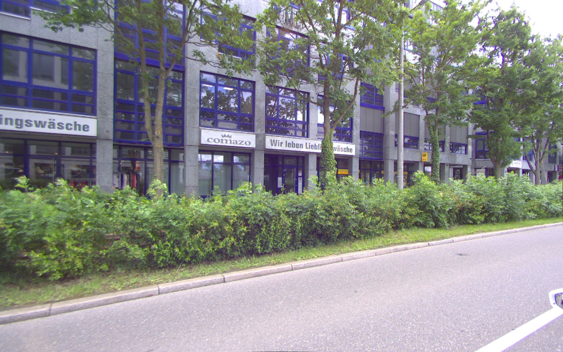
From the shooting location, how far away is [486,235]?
8344 millimetres

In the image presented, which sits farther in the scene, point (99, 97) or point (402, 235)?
point (99, 97)

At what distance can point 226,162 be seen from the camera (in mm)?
18214

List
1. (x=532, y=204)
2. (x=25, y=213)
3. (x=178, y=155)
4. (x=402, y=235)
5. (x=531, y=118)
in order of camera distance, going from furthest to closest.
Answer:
(x=531, y=118) → (x=178, y=155) → (x=532, y=204) → (x=402, y=235) → (x=25, y=213)

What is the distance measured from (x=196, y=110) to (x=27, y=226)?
1155 cm

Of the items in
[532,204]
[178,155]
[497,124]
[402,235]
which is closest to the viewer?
[402,235]

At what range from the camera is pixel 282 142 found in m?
17.0

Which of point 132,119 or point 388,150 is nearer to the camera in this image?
point 132,119

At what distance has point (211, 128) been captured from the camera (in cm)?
1477

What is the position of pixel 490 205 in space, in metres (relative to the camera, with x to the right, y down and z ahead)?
(7.24, 0.93, 10.09)

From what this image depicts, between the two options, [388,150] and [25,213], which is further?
[388,150]

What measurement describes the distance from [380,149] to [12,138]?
2205cm

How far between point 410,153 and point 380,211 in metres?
18.0

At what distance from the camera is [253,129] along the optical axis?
16221 mm

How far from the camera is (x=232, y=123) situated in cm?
1558

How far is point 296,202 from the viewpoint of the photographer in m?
6.20

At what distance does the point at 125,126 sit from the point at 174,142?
2299mm

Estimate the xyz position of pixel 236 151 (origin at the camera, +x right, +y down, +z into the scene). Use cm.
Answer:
(-304, -165, 1856)

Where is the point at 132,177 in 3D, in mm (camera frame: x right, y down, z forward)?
(-7896, -18, 15124)

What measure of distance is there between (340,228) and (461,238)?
3.73 m

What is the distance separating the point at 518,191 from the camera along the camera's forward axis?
11100 millimetres

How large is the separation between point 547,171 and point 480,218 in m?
50.4

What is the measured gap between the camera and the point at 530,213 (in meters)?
10.3
